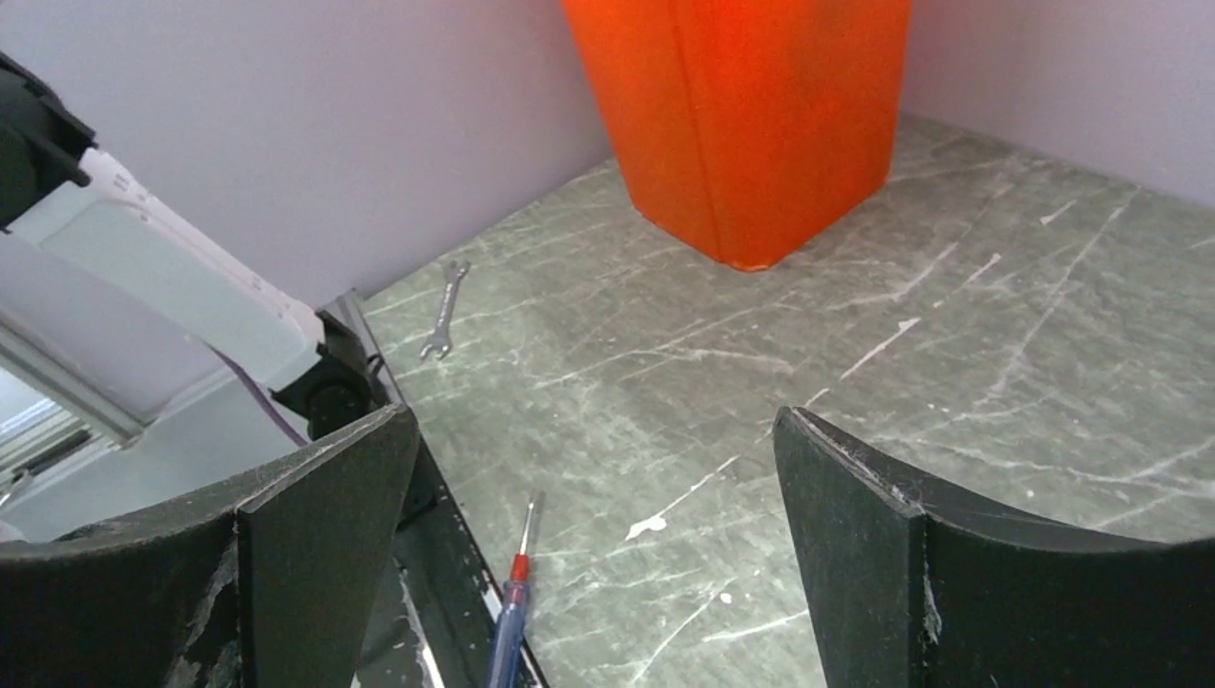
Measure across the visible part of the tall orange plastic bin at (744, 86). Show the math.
True span ≈ 30.2 cm
Edge pixels: (609, 134), (893, 134)
Apparent span = 893 - 609 = 284 px
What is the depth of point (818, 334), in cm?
58.0
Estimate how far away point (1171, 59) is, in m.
0.536
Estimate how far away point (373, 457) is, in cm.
12.5
